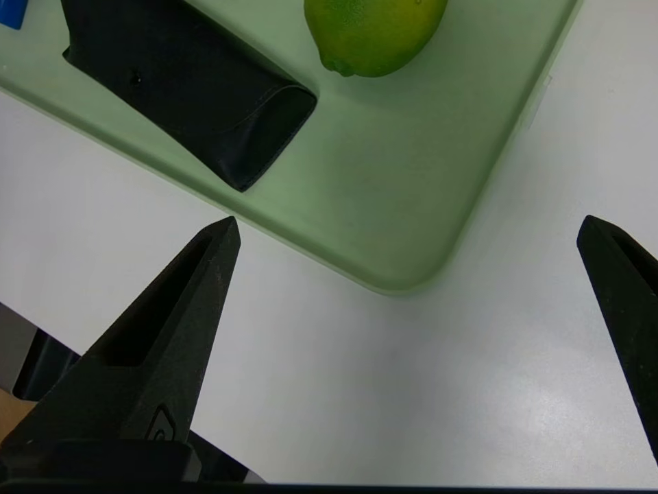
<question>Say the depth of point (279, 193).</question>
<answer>26.9cm</answer>
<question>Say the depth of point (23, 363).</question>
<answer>46.7cm</answer>
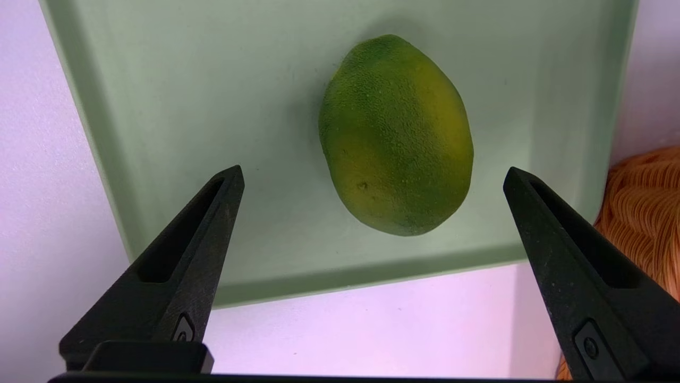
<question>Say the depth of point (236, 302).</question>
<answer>20.4cm</answer>
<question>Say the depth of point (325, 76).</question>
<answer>17.3cm</answer>
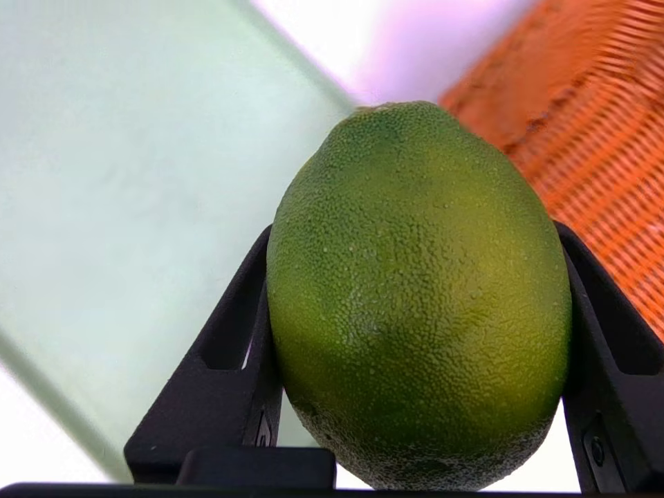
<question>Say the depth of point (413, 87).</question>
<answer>29.3cm</answer>
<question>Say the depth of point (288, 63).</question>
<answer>29.8cm</answer>
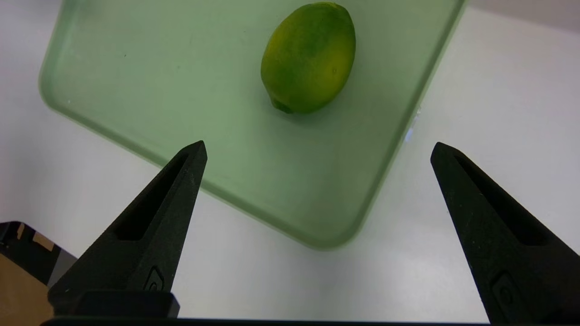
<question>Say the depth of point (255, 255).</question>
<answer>27.0cm</answer>
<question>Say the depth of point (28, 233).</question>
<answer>49.0cm</answer>
